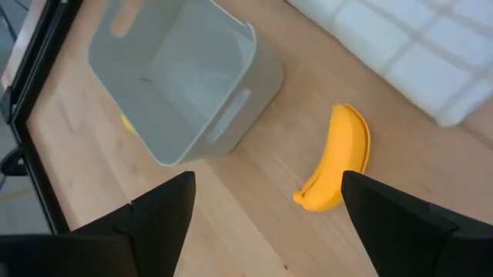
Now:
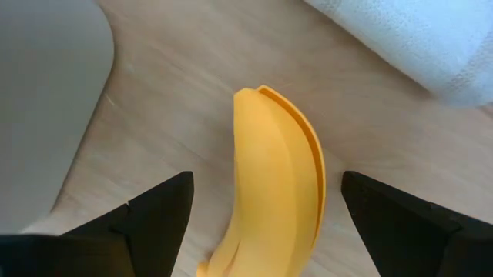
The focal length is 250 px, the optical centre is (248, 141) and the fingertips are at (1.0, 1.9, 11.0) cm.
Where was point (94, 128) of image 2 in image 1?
[263, 116]
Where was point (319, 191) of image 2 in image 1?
[364, 156]
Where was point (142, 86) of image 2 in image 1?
[291, 100]
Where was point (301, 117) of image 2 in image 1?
[364, 122]
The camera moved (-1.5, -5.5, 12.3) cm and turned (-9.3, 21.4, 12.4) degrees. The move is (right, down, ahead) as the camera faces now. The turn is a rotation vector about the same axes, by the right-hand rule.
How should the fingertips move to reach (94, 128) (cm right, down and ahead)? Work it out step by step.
Match in image 1: (263, 116)
Lens distortion: small
Corrected for the turn = (263, 116) rotated by (9.3, -21.4, -12.4) degrees = (155, 79)
Disparity in x = 155 - 94 = 61 px
Pixels from centre = 155 - 248 = -93 px
Depth = (focal length * move right - pixels from centre * move ahead) / disparity = (250 * (-1.5) - (-93) * 12.3) / 61 = (-375 - (-1143.9)) / 61 = 768.9 / 61 = 12.6 cm
Right of the camera = (x - centre x) * depth / focal length = (94 - 248) * 12.6 / 250 = -7.8 cm
Down from the camera = (y - centre y) * depth / focal length = (128 - 141) * 12.6 / 250 = -0.7 cm
From the fingertips = (right, down, depth) - fingertips = (-7.8, -0.7, 12.6) - (1.0, 1.9, 11.0) = (-8.8, -2.6, 1.6) cm
Would closing now pinch that exact spot? no
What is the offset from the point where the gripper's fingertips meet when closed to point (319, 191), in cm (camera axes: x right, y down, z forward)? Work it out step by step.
Match in image 1: (364, 156)
Lens distortion: small
Corrected for the turn = (364, 156) rotated by (9.3, -21.4, -12.4) degrees = (261, 102)
Disparity in y = 102 - 191 = -89 px
Pixels from centre = 102 - 141 = -39 px
Depth = (focal length * move down - pixels from centre * move ahead) / disparity = (250 * (-5.5) - (-39) * 12.3) / (-89) = (-1375 - (-479.7)) / (-89) = -895.3 / (-89) = 10.1 cm
Right of the camera = (x - centre x) * depth / focal length = (319 - 248) * 10.1 / 250 = 2.9 cm
Down from the camera = (y - centre y) * depth / focal length = (191 - 141) * 10.1 / 250 = 2.0 cm
From the fingertips = (right, down, depth) - fingertips = (2.9, 2.0, 10.1) - (1.0, 1.9, 11.0) = (1.9, 0.1, -0.9) cm
Would closing now pinch that exact spot? yes
